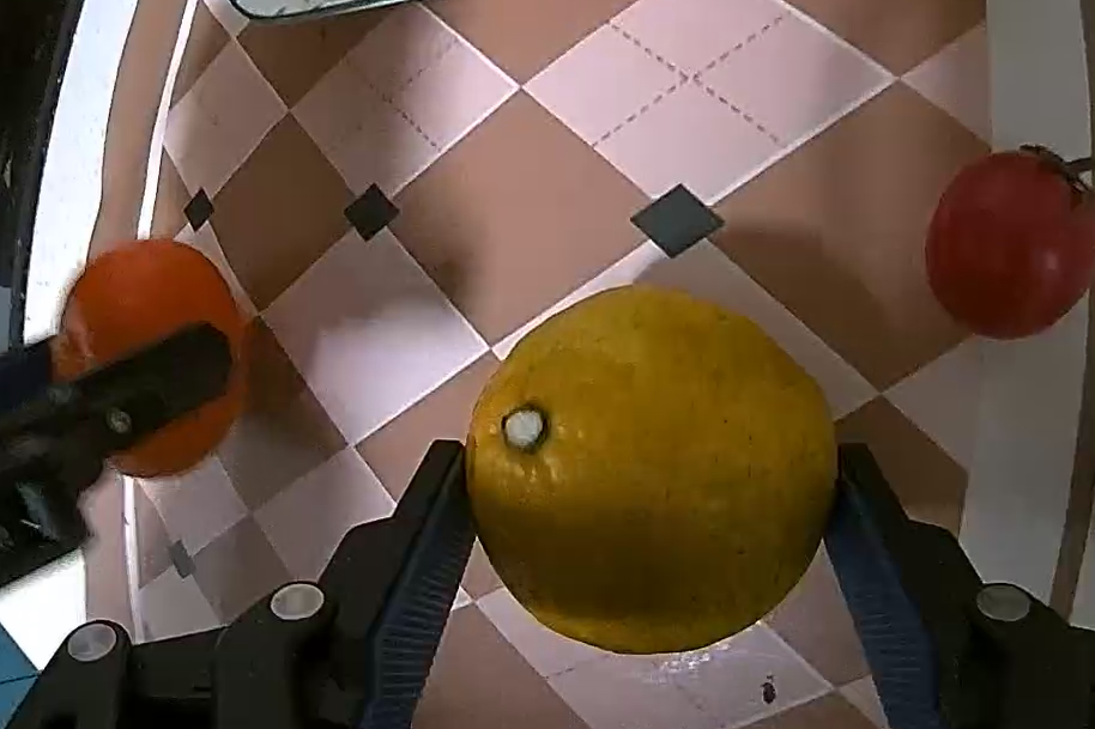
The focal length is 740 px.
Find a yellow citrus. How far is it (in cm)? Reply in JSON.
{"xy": [648, 450], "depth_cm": 8.7}
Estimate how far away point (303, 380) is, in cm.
18.1
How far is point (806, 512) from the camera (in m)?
0.095
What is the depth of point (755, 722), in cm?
12.8
